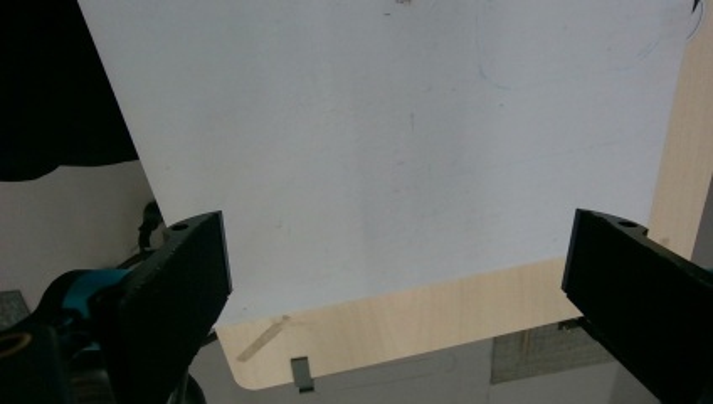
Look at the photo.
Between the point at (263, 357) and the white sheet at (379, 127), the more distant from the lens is the point at (263, 357).
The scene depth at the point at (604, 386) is 1789mm.
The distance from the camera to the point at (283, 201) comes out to 344mm.
